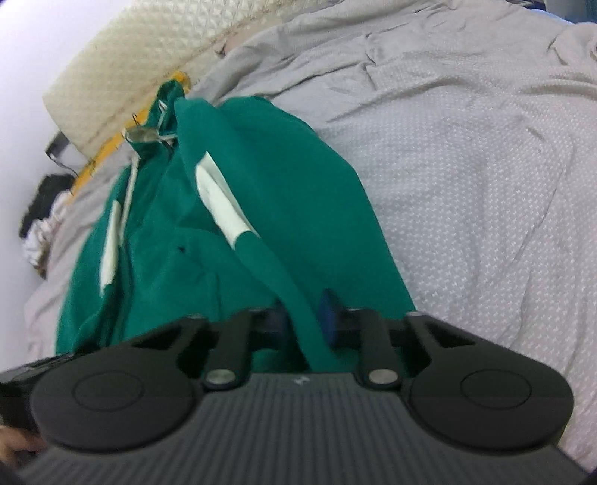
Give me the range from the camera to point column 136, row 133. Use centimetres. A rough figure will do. 52cm.
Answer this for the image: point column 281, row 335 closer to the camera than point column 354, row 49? Yep.
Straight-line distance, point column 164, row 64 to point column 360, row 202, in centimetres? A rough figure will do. 105cm.
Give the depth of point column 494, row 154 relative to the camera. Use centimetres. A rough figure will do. 18cm.
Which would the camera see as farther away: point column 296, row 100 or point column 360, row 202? Point column 296, row 100.
